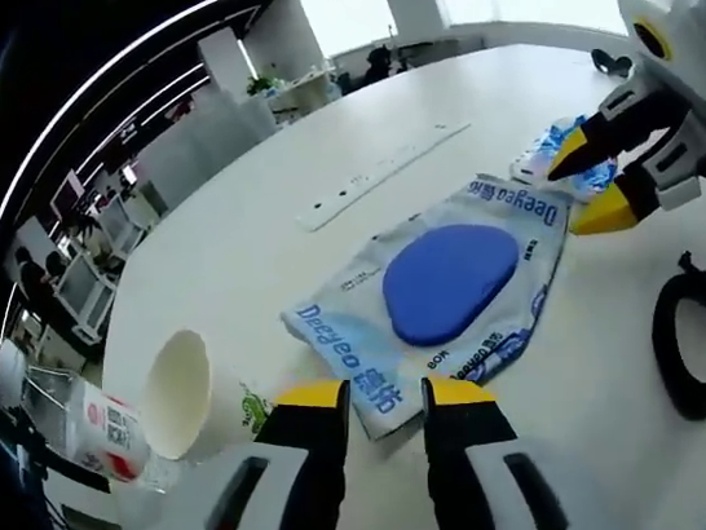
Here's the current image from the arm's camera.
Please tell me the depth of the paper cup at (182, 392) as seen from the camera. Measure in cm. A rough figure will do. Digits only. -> 12
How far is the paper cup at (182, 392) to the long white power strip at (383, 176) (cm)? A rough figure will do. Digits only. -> 30
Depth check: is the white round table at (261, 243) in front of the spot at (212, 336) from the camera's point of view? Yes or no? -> No.
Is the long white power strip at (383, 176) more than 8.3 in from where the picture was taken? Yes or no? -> Yes.
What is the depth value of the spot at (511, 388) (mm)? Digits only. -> 123
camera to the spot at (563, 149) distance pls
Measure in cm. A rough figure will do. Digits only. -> 14
